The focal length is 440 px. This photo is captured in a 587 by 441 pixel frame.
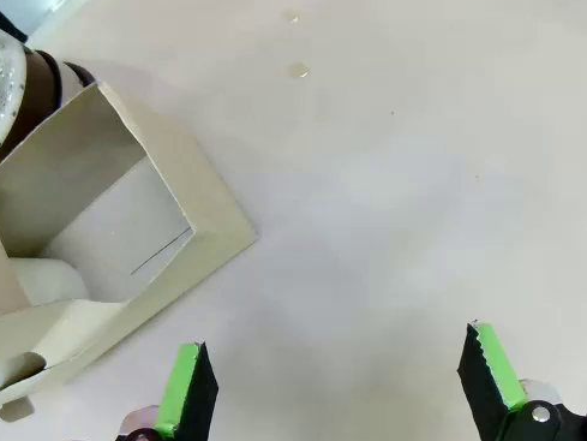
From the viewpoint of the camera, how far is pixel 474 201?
23.0 centimetres

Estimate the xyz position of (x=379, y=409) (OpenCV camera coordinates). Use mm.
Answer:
(49, 107, 229)

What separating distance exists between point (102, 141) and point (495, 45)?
237 mm

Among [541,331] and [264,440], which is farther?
[264,440]

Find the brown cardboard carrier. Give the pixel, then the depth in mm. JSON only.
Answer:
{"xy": [72, 243], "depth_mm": 275}

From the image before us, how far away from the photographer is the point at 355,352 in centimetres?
23.5

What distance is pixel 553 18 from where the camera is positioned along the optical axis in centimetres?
22.8

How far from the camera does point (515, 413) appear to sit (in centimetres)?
9.1

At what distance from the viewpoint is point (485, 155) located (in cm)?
23.1

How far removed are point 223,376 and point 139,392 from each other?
6.2 centimetres

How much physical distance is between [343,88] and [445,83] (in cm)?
6.1

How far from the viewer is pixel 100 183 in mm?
260

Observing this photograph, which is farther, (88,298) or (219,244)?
(88,298)

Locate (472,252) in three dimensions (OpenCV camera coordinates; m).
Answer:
(0.099, 0.018, 0.228)

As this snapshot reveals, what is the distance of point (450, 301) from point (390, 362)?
0.157 feet

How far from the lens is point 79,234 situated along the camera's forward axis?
275mm

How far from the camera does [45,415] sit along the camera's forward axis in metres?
0.270

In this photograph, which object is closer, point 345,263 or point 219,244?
point 219,244
